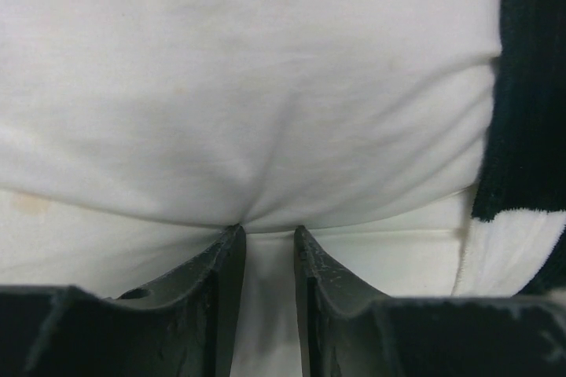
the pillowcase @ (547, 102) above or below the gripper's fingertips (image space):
above
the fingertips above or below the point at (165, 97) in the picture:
below
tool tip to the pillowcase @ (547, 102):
13.0 centimeters
